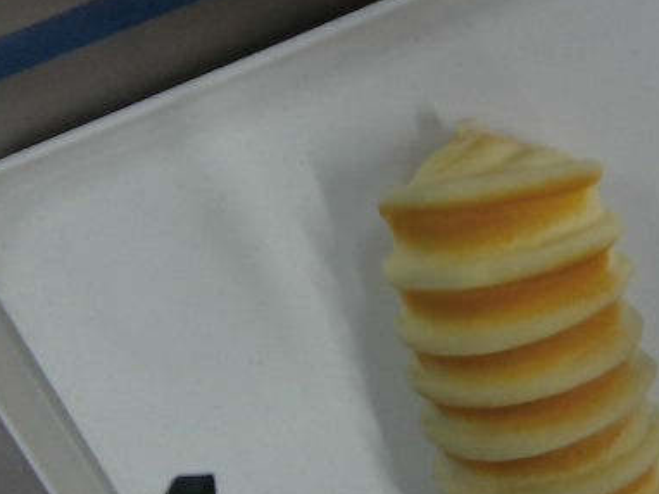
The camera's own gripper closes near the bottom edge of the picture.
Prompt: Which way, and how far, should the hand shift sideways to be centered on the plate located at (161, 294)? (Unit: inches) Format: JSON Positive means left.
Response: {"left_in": 3.2}

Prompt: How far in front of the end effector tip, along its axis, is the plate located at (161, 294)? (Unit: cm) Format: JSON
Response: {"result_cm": 7.7}

